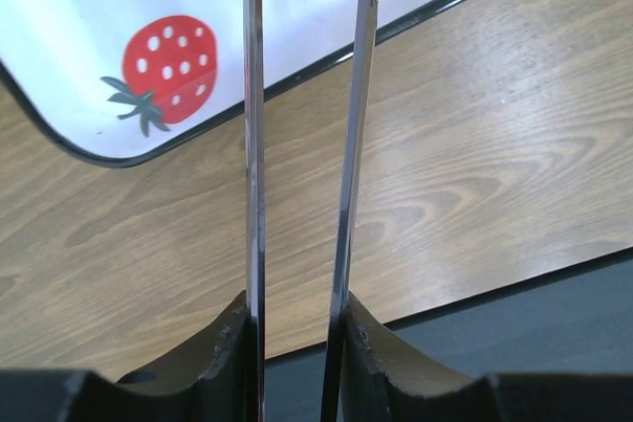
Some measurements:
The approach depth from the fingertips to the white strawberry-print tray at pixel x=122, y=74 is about 11 cm.
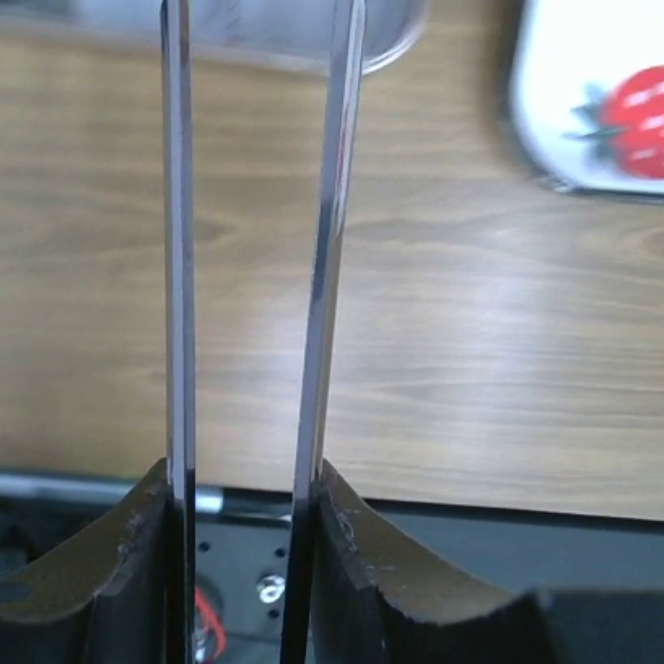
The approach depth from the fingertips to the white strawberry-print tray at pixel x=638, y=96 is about 18 cm.
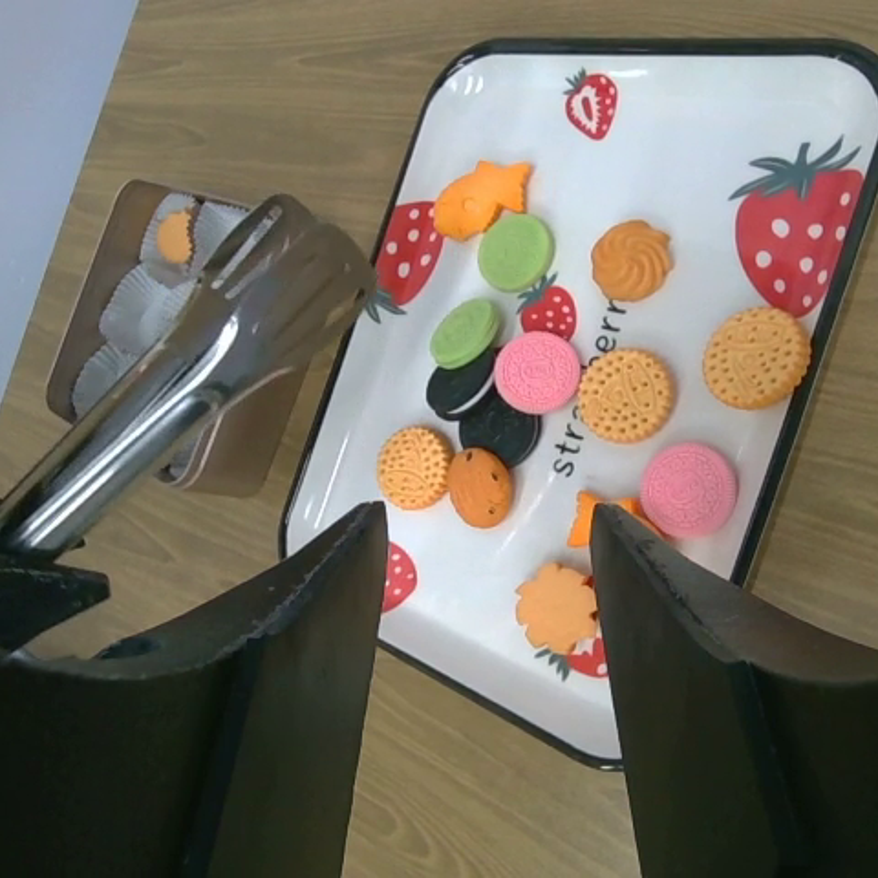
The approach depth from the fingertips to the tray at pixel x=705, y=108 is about 28 cm.
